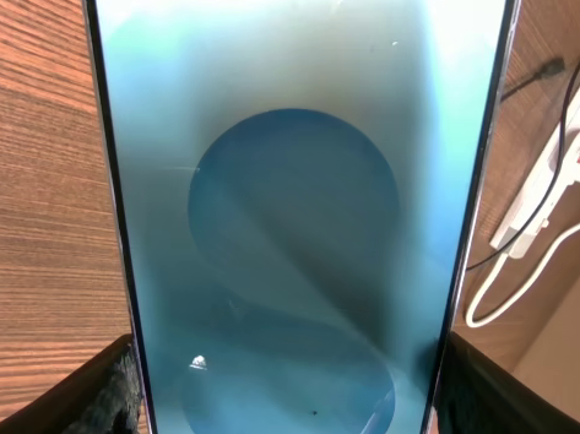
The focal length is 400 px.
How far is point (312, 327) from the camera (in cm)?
8.5
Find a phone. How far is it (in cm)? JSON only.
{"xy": [297, 106], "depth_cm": 7.0}
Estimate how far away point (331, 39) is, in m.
0.067
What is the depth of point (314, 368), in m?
0.088
